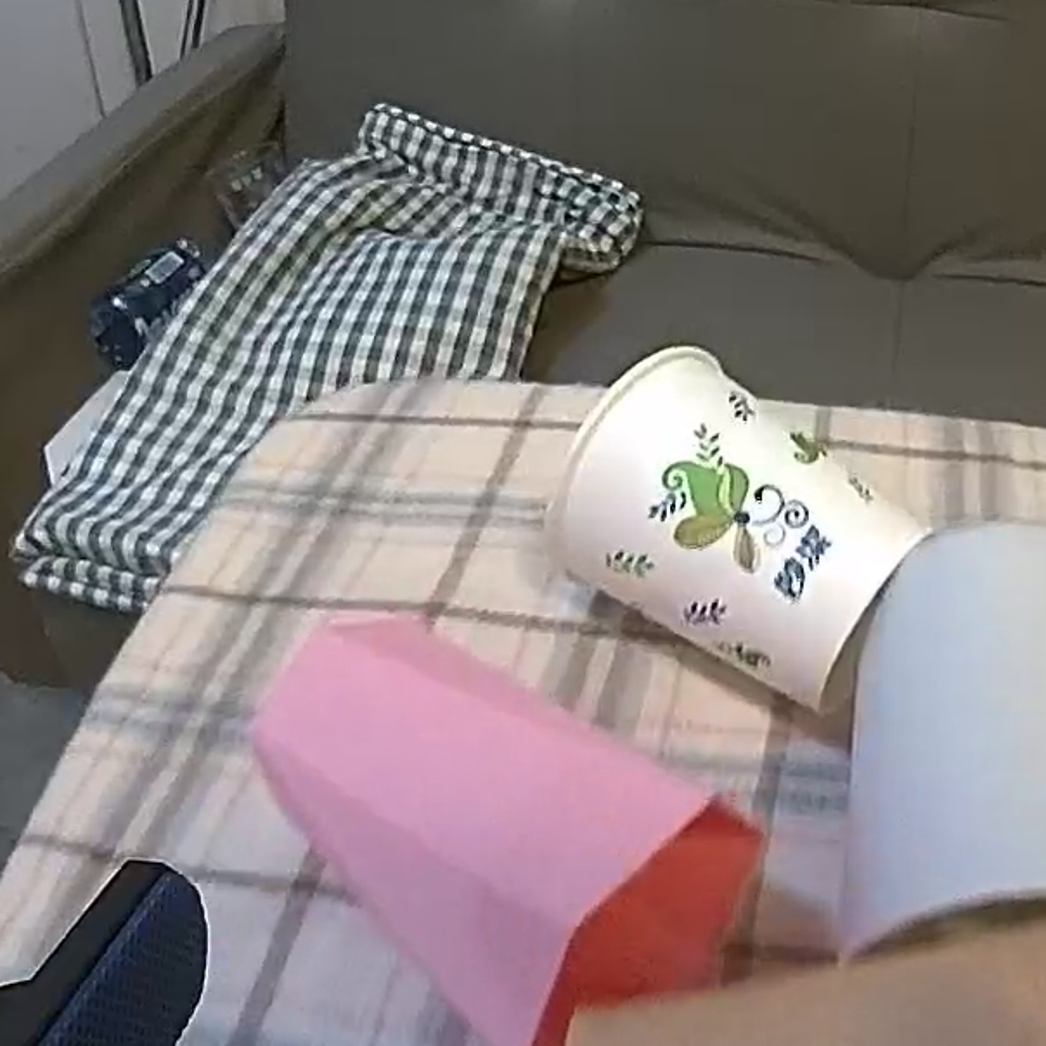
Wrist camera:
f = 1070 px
Q1. How far is the white cup at (698, 508) from me, looking through this camera?
A1. 24.7 cm

Q2. Tell me if the white cup at (698, 508) is wider than 2.4 cm. Write 1 for yes and 0 for no.
A2. 1

Q3. In the actual world, the checked cloth at (400, 258) is how far from the white cup at (698, 508)?
A3. 57.0 cm

